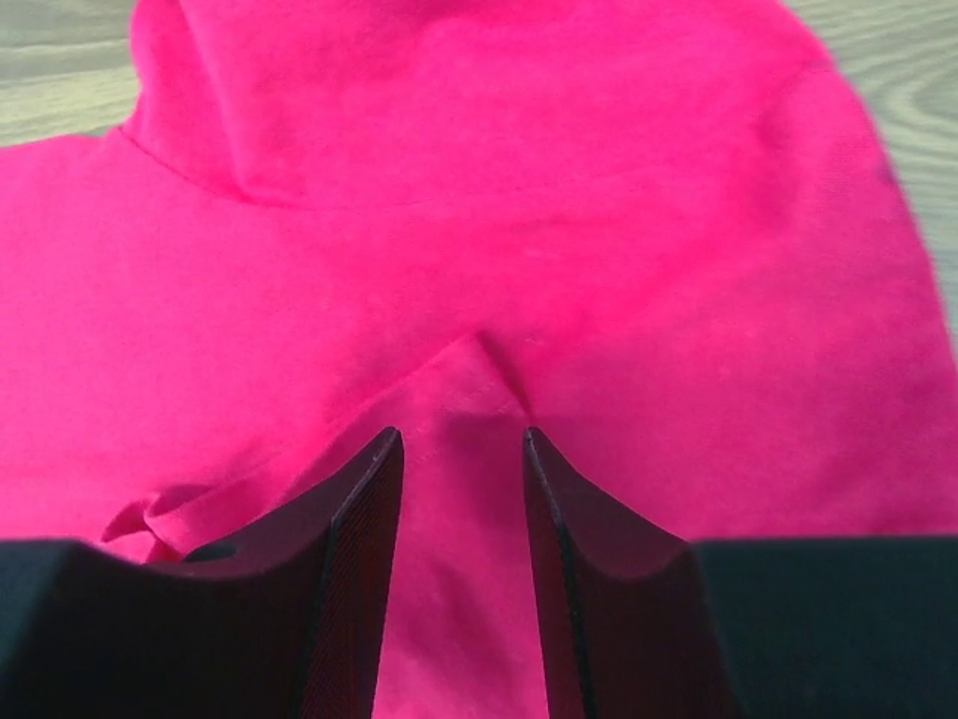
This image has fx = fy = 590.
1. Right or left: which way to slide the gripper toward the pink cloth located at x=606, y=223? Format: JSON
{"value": "right"}
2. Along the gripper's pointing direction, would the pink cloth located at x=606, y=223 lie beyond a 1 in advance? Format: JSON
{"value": true}
